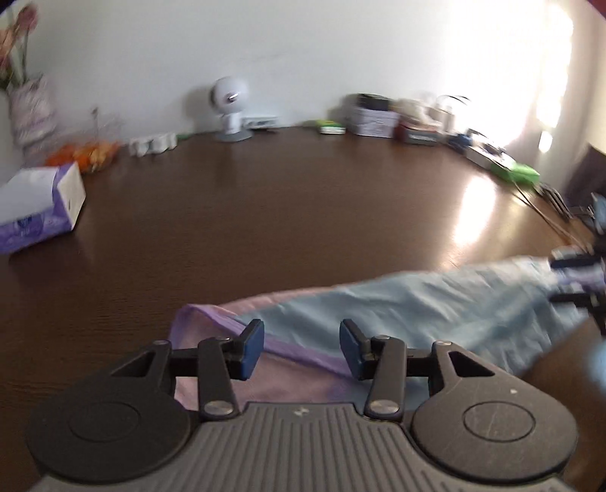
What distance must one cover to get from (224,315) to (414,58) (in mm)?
765

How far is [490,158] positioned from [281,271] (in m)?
0.568

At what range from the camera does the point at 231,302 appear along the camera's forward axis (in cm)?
21.1

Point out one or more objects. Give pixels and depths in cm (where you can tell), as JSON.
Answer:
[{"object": "garment", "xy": [416, 315], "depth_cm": 19.7}, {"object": "tissue box", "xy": [41, 207]}, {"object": "dark wooden table", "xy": [303, 212], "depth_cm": 31.4}]

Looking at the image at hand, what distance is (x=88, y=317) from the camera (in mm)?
184

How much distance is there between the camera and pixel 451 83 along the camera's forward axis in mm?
623

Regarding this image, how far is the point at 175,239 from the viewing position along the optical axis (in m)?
0.267

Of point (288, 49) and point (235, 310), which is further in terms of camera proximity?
point (288, 49)

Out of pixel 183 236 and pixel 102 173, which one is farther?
pixel 102 173

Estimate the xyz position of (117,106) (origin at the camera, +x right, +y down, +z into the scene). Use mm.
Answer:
(-435, -350, 489)

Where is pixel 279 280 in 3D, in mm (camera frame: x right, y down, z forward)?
(-19, 21, 232)

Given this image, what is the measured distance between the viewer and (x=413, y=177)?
1.362 feet

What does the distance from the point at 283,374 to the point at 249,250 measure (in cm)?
12.7

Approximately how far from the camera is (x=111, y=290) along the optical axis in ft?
0.688

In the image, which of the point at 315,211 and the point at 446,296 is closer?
the point at 446,296

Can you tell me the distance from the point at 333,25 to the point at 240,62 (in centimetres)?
23.5

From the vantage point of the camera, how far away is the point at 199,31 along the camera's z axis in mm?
443

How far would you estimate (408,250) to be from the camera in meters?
0.271
